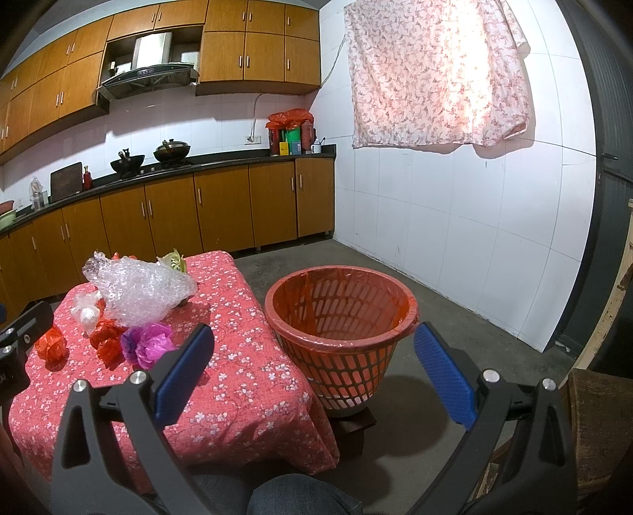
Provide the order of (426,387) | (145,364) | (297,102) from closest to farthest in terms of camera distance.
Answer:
(145,364), (426,387), (297,102)

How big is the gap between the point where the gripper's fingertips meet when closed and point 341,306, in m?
0.468

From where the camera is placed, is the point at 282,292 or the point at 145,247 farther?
the point at 145,247

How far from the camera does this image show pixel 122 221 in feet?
4.336

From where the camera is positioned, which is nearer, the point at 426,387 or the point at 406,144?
the point at 426,387

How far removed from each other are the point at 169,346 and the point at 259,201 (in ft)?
5.395

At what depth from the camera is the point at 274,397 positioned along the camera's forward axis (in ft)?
0.799

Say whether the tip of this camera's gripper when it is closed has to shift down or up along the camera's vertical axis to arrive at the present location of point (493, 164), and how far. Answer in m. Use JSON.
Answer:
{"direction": "up", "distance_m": 0.472}

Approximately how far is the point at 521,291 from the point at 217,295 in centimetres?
123.5

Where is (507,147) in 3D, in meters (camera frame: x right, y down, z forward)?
(0.870, -0.498, 0.755)

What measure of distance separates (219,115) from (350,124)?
121.9 centimetres

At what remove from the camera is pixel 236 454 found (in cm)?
20.5

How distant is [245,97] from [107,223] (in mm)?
1680

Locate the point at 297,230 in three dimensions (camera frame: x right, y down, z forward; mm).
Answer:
(-149, -236, 2057)

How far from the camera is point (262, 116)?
81.13 inches

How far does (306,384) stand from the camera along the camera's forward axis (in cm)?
27.3

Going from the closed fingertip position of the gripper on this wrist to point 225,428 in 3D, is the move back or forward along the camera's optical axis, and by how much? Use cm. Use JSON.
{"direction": "forward", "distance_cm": 7.3}

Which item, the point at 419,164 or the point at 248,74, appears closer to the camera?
the point at 419,164

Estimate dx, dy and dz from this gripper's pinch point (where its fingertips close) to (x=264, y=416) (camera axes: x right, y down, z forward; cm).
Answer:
(-5.8, 13.8, 9.5)

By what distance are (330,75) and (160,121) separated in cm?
158.0

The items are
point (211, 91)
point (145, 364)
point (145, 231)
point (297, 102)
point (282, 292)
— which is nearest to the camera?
point (145, 364)

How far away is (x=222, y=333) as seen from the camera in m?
0.348

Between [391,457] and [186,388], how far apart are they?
0.739 m

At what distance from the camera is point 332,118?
185.5cm

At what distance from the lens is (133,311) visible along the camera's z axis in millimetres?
300

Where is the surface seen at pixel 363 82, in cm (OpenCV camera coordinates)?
(34.9, -127.4, 140.4)

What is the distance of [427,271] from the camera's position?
1378mm
